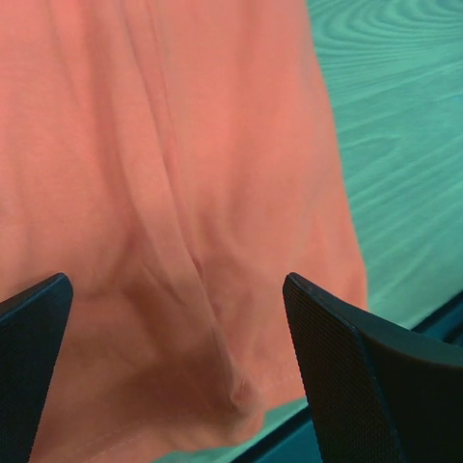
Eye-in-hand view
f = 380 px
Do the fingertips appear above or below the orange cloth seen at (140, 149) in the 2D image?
below
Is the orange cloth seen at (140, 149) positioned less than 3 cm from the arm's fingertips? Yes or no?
no
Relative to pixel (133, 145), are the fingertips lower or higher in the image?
lower
